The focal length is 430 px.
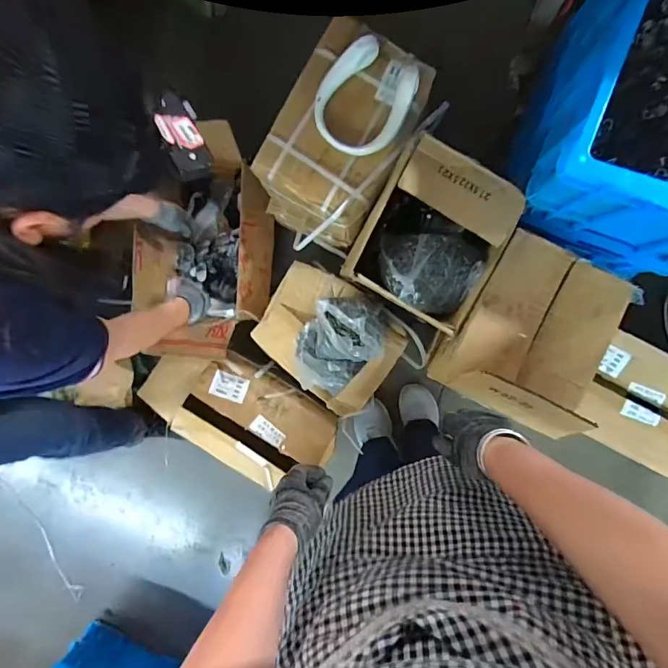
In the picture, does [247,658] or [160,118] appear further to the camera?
[160,118]

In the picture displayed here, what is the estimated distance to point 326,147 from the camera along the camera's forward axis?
82.4 centimetres

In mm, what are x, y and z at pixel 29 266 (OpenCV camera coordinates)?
(-296, -66, 415)

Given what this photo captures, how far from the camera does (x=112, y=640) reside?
4.064 feet

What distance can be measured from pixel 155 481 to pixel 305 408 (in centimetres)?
59.4

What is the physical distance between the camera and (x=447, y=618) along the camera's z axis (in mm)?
323

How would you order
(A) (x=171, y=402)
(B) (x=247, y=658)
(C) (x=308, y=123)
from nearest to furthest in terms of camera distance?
(B) (x=247, y=658) → (C) (x=308, y=123) → (A) (x=171, y=402)

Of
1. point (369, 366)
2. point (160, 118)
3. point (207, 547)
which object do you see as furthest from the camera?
point (207, 547)

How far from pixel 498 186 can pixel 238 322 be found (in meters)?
0.631

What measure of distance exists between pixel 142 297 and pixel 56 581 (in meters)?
1.042

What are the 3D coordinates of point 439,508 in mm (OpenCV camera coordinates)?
(131, 218, 533)

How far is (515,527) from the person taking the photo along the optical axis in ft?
1.604

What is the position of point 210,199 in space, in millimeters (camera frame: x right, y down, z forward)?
(-325, -354, 1118)

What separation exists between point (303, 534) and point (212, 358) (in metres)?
0.625

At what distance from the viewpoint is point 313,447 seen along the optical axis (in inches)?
39.20

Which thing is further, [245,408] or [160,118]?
[245,408]

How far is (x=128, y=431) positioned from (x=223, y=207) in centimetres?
60.4

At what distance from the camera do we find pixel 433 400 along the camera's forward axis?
1.107m

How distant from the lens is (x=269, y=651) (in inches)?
13.57

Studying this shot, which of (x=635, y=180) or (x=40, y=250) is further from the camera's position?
(x=635, y=180)

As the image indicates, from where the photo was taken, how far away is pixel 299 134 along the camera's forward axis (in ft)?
2.670

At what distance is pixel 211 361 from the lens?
995 mm

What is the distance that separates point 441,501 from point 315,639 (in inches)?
9.48
